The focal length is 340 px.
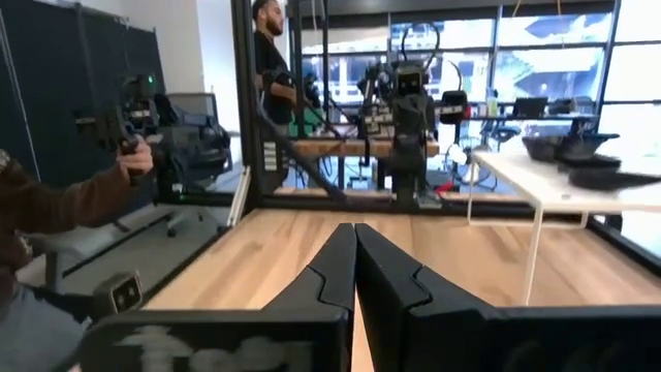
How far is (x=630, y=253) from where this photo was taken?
55.2 centimetres

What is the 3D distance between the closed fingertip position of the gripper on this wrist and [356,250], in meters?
0.025

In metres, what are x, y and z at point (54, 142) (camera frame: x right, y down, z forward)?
(-1.959, -0.294, 2.368)

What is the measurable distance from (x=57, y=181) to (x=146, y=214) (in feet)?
2.945

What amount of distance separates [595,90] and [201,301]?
5.366 metres

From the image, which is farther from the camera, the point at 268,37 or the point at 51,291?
the point at 268,37

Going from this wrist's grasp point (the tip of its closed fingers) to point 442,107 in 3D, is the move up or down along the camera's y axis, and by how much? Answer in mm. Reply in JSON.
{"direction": "up", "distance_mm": 155}

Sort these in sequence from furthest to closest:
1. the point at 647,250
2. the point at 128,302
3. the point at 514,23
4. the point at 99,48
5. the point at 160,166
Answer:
the point at 514,23
the point at 99,48
the point at 160,166
the point at 647,250
the point at 128,302

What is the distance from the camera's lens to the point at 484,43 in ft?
14.240

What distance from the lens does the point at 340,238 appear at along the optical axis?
0.092 meters

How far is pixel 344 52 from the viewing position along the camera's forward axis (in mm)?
4584

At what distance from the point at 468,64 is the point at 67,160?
4514 mm

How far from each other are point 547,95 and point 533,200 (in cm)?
487.9

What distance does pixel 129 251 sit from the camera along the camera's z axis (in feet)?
8.112

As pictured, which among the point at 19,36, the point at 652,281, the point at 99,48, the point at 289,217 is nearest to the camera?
the point at 652,281

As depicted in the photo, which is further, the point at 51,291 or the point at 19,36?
the point at 19,36

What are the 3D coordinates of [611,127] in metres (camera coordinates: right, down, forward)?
(3.602, -0.708, 4.224)

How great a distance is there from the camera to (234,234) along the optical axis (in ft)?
2.251

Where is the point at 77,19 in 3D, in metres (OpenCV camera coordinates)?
(-1.921, -1.256, 2.541)

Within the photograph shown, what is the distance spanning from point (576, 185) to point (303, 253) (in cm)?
41.8

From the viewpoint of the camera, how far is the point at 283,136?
0.780 metres

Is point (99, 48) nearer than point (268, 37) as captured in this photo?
No

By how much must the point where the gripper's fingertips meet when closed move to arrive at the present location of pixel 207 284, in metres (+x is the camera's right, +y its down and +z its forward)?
(-0.195, 0.134, 0.396)

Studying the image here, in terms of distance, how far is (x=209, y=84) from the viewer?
3370mm

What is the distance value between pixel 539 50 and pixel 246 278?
5.031 meters

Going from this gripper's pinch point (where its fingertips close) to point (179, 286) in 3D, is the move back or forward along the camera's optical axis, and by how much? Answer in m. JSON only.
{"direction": "forward", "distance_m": 0.391}

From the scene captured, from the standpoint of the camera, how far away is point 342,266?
0.074 metres
